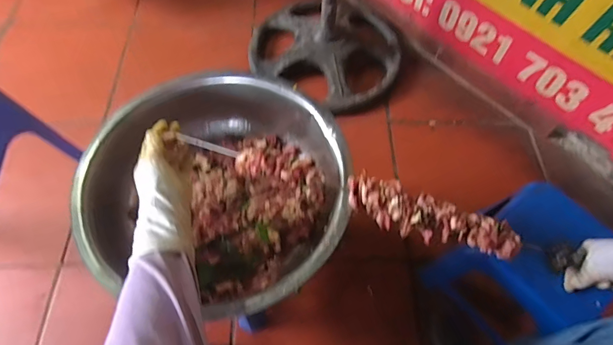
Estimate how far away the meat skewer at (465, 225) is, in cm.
56.5
